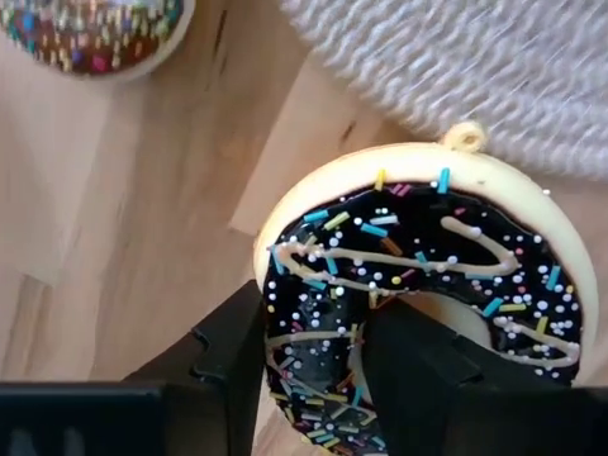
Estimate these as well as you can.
Query: What's the straight distance from the brown sprinkled donut near (90, 29) over to the chocolate-iced donut near (428, 304) in inches? Roughly is fine.
Result: 4 inches
Query: What is the distance between the camera and the chocolate-iced donut near (428, 304) in inches? Roughly is fine.
Result: 3 inches
Query: Guess how far the brown sprinkled donut near (90, 29) is from the lens. Use inches. Roughly is fine.
Result: 3 inches
Query: Camera-to-point (356, 414) range in inches? Roughly is fine.
Result: 4 inches
Query: depth of point (407, 20)
Use inches. Roughly is fine.
Result: 3 inches
Query: how far is point (445, 62) from point (447, 317) in real life
Use inches. Roughly is fine.
Result: 2 inches
